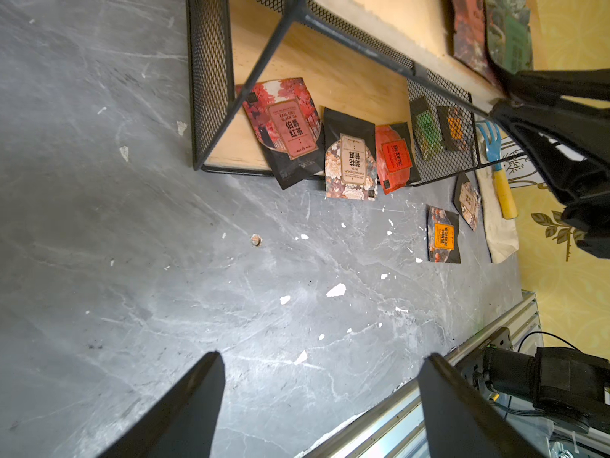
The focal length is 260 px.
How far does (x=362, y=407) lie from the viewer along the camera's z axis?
28.0cm

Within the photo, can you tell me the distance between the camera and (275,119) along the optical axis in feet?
0.763

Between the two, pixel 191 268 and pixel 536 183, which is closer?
pixel 191 268

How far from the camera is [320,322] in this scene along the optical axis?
0.856 feet

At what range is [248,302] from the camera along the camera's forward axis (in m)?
0.223

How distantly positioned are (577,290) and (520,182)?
0.260m

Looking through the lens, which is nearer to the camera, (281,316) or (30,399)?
(30,399)

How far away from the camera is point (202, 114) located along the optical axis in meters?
0.186

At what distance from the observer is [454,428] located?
0.237 ft

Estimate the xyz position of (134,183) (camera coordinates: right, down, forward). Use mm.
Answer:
(-121, -30, 187)

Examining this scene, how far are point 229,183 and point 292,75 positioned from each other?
125 millimetres

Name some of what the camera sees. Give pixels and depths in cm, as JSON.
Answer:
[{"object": "floral chrysanthemum bag", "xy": [352, 166], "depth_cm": 27.8}, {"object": "Earl Grey bag", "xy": [287, 127], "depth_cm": 23.7}]

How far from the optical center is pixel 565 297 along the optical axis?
0.568m

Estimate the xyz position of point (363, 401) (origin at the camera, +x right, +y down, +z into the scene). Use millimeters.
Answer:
(65, 177, 281)

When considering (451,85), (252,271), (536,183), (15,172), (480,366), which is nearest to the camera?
(451,85)

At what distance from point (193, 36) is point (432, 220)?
0.368 meters

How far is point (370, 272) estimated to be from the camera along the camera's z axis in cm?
30.6

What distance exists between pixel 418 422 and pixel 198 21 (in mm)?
456
